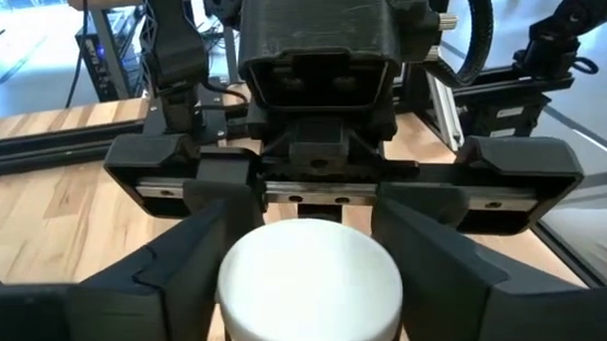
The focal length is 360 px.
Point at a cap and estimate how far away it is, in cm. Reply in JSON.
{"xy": [308, 281], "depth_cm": 8.3}
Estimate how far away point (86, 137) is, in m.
0.551
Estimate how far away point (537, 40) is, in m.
0.569
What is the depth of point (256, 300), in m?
0.080
